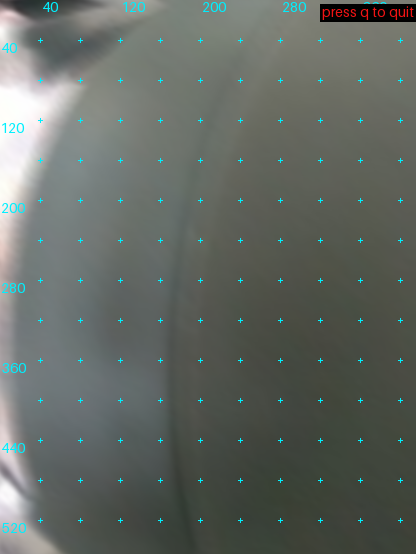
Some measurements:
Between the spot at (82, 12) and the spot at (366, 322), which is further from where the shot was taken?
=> The spot at (82, 12).
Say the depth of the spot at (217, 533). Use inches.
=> 2.1 inches.
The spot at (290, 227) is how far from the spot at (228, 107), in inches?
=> 0.4 inches.
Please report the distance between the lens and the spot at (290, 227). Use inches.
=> 1.9 inches.
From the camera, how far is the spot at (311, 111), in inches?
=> 1.9 inches.
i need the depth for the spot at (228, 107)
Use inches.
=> 2.1 inches.
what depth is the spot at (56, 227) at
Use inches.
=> 2.4 inches.
